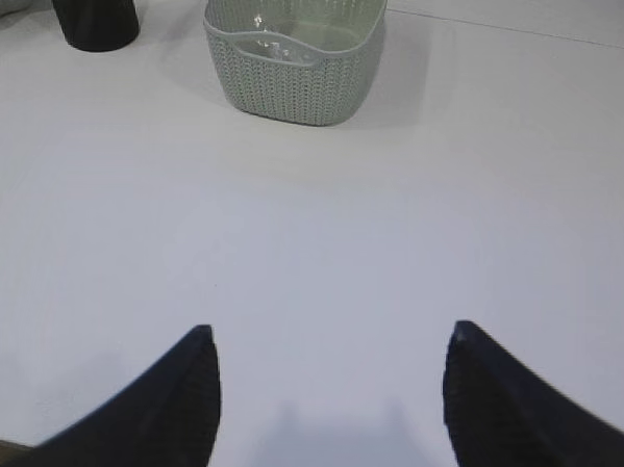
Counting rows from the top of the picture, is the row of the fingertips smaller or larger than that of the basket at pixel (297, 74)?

The row number is larger for the fingertips.

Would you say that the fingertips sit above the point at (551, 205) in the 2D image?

No.

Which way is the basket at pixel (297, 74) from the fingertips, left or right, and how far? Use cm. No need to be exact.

To line the gripper up with the basket at pixel (297, 74), it needs to move 2 centimetres to the left.

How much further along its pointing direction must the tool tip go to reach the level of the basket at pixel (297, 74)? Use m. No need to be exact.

Depth-wise, along the approach, the basket at pixel (297, 74) lies in front of the fingers by 0.37 metres.

